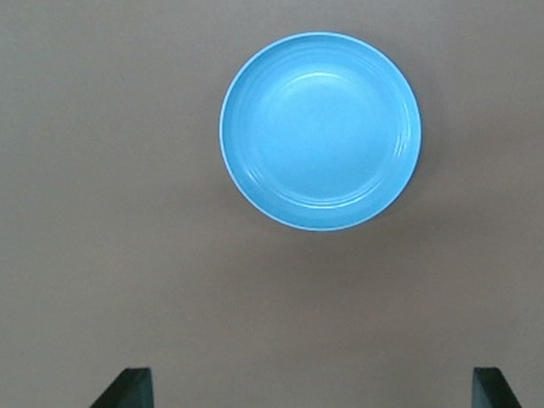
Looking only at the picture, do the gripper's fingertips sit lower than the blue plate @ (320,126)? Yes.
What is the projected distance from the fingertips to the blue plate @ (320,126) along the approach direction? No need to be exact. Roughly 39 cm ahead of the tips.
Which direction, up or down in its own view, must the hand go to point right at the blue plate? Looks like up.
